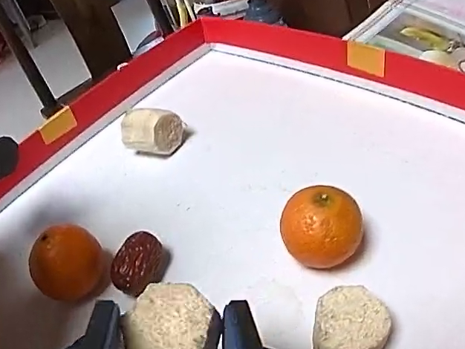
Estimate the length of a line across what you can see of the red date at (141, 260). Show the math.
Real size ≈ 2.7 cm
Edges: (118, 289), (159, 239)
Size in pixels = √((159 − 118)² + (289 − 239)²) = 65 px
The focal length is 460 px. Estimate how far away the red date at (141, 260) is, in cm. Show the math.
Distance from the camera = focal length × real size / size in pixels = 460 × 2.7 / 65 = 19.1 cm
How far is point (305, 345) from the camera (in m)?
0.153
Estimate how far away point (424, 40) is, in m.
0.266
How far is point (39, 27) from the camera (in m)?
3.819
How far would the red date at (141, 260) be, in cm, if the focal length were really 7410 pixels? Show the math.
Distance from the camera = focal length × real size / size in pixels = 7410 × 2.7 / 65 = 307.8 cm
